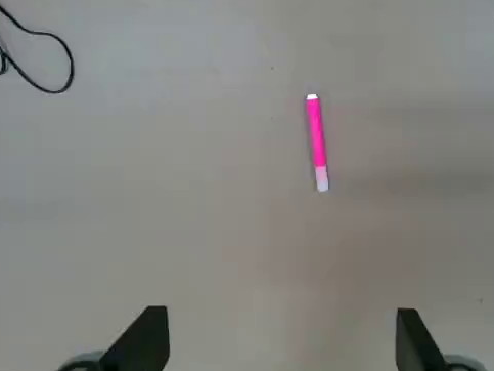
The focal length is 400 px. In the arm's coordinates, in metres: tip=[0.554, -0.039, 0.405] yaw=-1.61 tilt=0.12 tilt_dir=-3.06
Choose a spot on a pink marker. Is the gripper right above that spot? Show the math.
Pink marker: at (316, 141)
Where the gripper would land: (300, 152)
Gap right in the image ≈ 0.021 m
Gap up in the image ≈ 0.016 m
Image right, in the arm's axes = (cos(yaw), sin(yaw)) = (cos(-1.61), sin(-1.61)) = (-0.039, -0.999)
Image up, in the arm's axes = (-sin(yaw), cos(yaw)) = (0.999, -0.039)
Move = gap right × image right + gap up × image up = 0.021 × (-0.039, -0.999) + 0.016 × (0.999, -0.039) = (0.015, -0.022) m
Target = tip + move = (0.554, -0.039) + (0.015, -0.022) = (0.569, -0.061) m
Length of the move = √(0.015² + (-0.022)²) = 0.027 m
Lined up (within 0.02 m)? 0.027 ≥ 0.02, so no
